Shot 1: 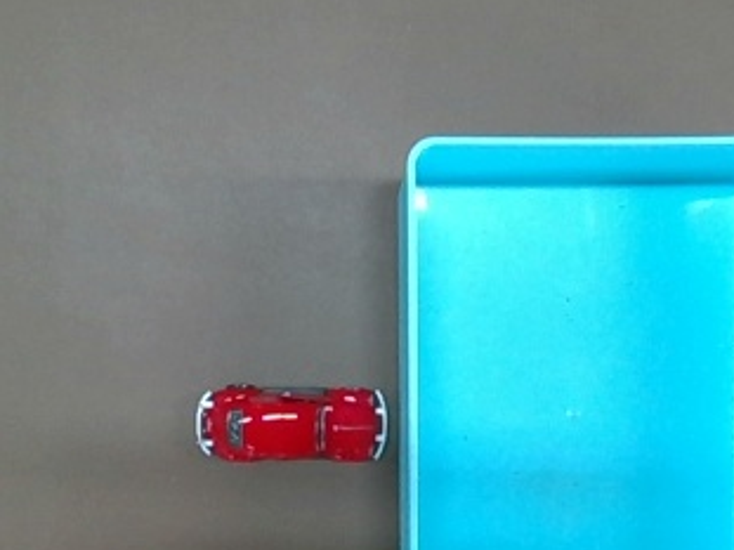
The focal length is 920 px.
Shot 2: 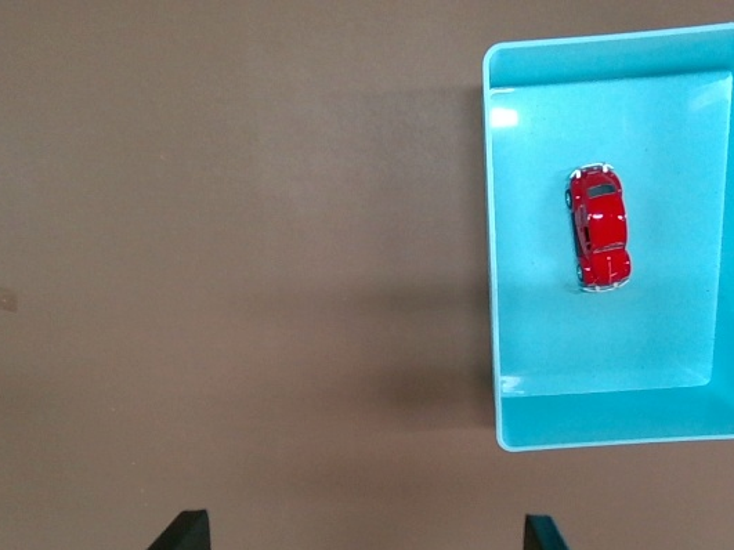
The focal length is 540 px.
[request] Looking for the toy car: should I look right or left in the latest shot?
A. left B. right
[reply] B.
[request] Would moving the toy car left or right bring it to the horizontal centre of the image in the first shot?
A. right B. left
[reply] A.
